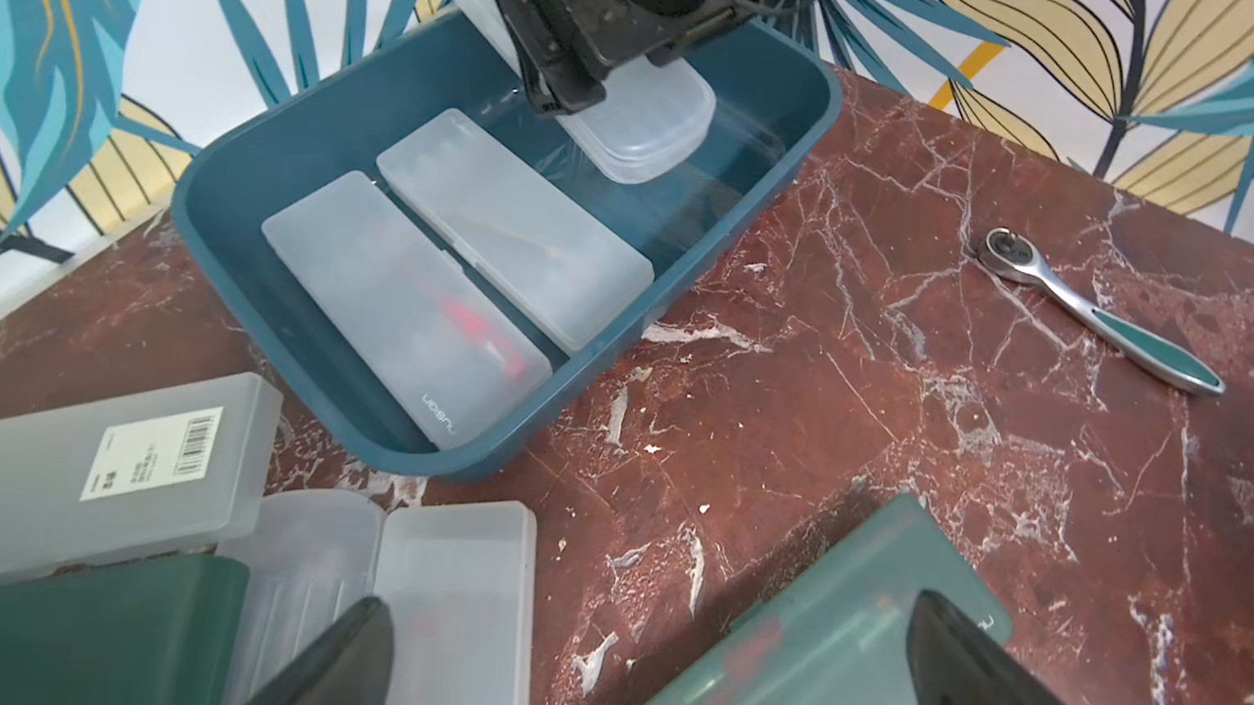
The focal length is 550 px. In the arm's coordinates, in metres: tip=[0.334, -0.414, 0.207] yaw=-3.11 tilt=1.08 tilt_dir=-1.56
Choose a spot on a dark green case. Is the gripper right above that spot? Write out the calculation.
Dark green case: at (784, 664)
Spot straight below the gripper: (629, 675)
Error right in the picture ≈ 0.066 m
Error up in the picture ≈ 0.003 m
Picture right, in the arm's axes = (cos(yaw), sin(yaw)) = (cos(-3.11), sin(-3.11)) = (-1.000, -0.032)
Picture up, in the arm's axes = (-sin(yaw), cos(yaw)) = (0.032, -1.000)
Move = error right · picture right + error up · picture up = 0.066 · (-1.000, -0.032) + 0.003 · (0.032, -1.000) = (-0.066, -0.005) m
New position = tip + move = (0.334, -0.414) + (-0.066, -0.005) = (0.268, -0.419) m
Length of the move = √((-0.066)² + (-0.005)²) = 0.066 m
Lined up (within 0.02 m)? 0.066 ≥ 0.02, so no
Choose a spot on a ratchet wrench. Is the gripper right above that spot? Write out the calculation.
Ratchet wrench: at (1089, 307)
Spot straight below the gripper: (629, 675)
Error right in the picture ≈ 0.292 m
Error up in the picture ≈ 0.186 m
Picture right, in the arm's axes = (cos(yaw), sin(yaw)) = (cos(-3.11), sin(-3.11)) = (-1.000, -0.032)
Picture up, in the arm's axes = (-sin(yaw), cos(yaw)) = (0.032, -1.000)
Move = error right · picture right + error up · picture up = 0.292 · (-1.000, -0.032) + 0.186 · (0.032, -1.000) = (-0.286, -0.195) m
New position = tip + move = (0.334, -0.414) + (-0.286, -0.195) = (0.048, -0.609) m
Length of the move = √((-0.286)² + (-0.195)²) = 0.346 m
Lined up (within 0.02 m)? 0.346 ≥ 0.02, so no
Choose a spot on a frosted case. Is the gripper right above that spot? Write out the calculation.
Frosted case: at (458, 624)
Spot straight below the gripper: (629, 675)
Error right in the picture ≈ -0.077 m
Error up in the picture ≈ 0.016 m
Picture right, in the arm's axes = (cos(yaw), sin(yaw)) = (cos(-3.11), sin(-3.11)) = (-1.000, -0.032)
Picture up, in the arm's axes = (-sin(yaw), cos(yaw)) = (0.032, -1.000)
Move = error right · picture right + error up · picture up = -0.077 · (-1.000, -0.032) + 0.016 · (0.032, -1.000) = (0.078, -0.014) m
New position = tip + move = (0.334, -0.414) + (0.078, -0.014) = (0.412, -0.428) m
Length of the move = √(0.078² + (-0.014)²) = 0.079 m
Lined up (within 0.02 m)? 0.079 ≥ 0.02, so no
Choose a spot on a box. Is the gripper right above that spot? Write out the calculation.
Box: at (799, 152)
Spot straight below the gripper: (629, 675)
Error right in the picture ≈ 0.096 m
Error up in the picture ≈ 0.242 m
Picture right, in the arm's axes = (cos(yaw), sin(yaw)) = (cos(-3.11), sin(-3.11)) = (-1.000, -0.032)
Picture up, in the arm's axes = (-sin(yaw), cos(yaw)) = (0.032, -1.000)
Move = error right · picture right + error up · picture up = 0.096 · (-1.000, -0.032) + 0.242 · (0.032, -1.000) = (-0.088, -0.245) m
New position = tip + move = (0.334, -0.414) + (-0.088, -0.245) = (0.246, -0.659) m
Length of the move = √((-0.088)² + (-0.245)²) = 0.260 m
Lined up (within 0.02 m)? 0.260 ≥ 0.02, so no
